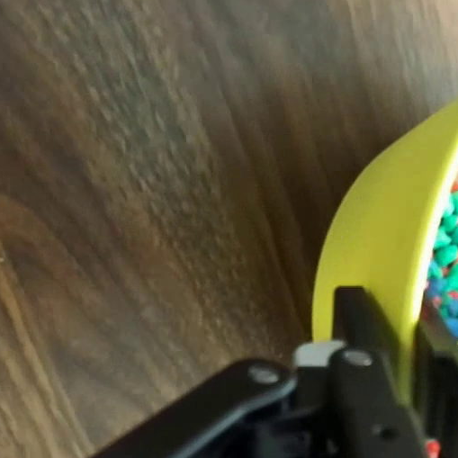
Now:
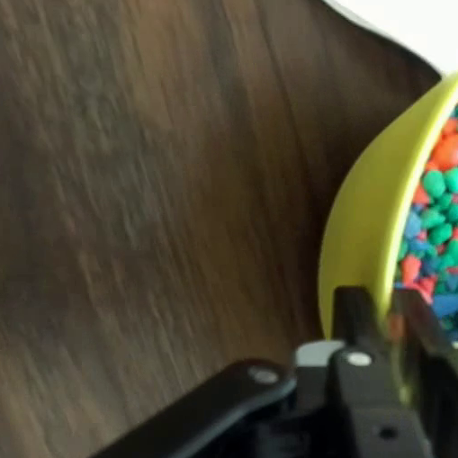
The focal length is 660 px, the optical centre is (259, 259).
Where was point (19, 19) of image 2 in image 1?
out of view
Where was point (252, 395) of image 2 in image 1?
on the gripper
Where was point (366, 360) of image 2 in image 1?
on the gripper
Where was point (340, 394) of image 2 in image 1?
on the gripper
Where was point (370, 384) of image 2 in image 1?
on the gripper
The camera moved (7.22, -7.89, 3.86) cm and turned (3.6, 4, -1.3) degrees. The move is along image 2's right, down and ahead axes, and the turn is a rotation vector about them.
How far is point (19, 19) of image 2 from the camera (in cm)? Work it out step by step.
Match in image 1: out of view, so can't triangulate
Depth ≈ 18.8 cm
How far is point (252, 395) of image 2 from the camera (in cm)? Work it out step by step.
Match in image 1: it moves with the camera, so can't triangulate
Depth ≈ 11.3 cm
